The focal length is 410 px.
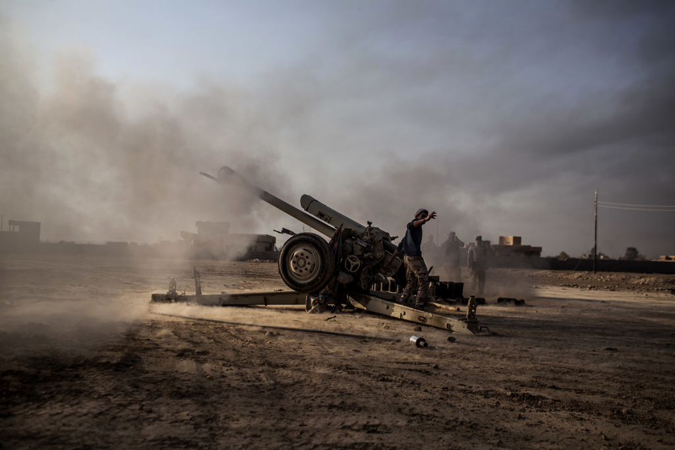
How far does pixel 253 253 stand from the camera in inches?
1598

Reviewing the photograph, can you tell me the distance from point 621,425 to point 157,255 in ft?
131

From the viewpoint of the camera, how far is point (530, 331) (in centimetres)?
628

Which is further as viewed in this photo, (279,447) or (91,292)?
(91,292)

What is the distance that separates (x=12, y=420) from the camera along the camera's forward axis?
2.38 metres

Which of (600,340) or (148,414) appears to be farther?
(600,340)

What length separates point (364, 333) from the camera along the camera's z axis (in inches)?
228

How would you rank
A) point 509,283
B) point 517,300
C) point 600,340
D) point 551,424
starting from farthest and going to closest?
point 509,283 > point 517,300 > point 600,340 > point 551,424

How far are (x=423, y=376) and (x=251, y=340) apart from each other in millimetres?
2161

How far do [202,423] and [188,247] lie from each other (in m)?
36.7

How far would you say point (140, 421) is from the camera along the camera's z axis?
2473mm

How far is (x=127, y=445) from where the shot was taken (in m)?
2.19

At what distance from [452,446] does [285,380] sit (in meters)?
1.56

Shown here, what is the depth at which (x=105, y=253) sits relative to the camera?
112ft

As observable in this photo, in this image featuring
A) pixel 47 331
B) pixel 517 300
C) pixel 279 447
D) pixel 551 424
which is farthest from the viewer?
pixel 517 300

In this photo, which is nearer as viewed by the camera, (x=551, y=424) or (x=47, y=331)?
(x=551, y=424)

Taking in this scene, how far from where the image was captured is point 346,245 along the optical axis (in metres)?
7.86

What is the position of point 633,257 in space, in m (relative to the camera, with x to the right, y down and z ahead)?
(38.44, 4.20, 52.78)

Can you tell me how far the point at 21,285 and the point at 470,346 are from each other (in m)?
9.88

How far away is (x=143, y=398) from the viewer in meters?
2.82

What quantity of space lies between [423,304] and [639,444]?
4707 mm

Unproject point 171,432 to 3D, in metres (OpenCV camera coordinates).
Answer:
(-0.97, 1.21, 2.36)

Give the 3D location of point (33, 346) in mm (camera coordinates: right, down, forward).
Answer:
(-2877, 1156, 3848)
